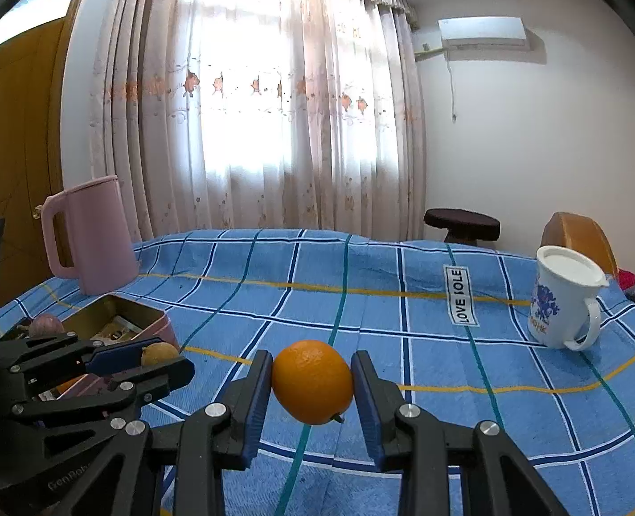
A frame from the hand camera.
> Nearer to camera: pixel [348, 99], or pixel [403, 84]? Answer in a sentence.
Pixel [348, 99] is in front.
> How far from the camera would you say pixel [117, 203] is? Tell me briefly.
Roughly 413 mm from the viewpoint.
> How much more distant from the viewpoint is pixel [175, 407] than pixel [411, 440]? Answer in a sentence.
That's about 120 mm.
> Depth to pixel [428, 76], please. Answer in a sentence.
It's roughly 2001 mm from the lens.
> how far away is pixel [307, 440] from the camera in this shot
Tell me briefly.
159 mm or so.
